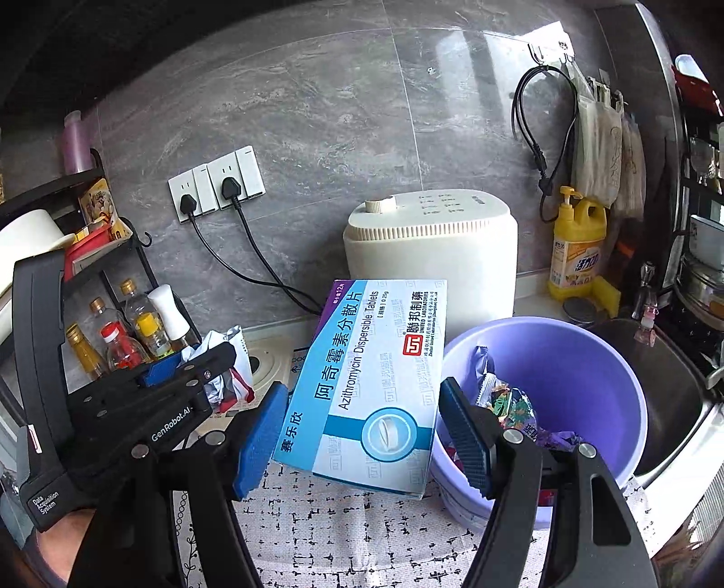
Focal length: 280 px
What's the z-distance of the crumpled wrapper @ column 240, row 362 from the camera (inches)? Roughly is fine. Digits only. 8
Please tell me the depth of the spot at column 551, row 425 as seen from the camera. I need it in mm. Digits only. 244
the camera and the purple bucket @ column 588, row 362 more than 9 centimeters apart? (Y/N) Y
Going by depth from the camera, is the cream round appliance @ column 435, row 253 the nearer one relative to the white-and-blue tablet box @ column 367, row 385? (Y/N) N
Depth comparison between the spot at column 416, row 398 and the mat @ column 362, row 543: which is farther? mat @ column 362, row 543
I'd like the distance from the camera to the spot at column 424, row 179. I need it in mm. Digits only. 425
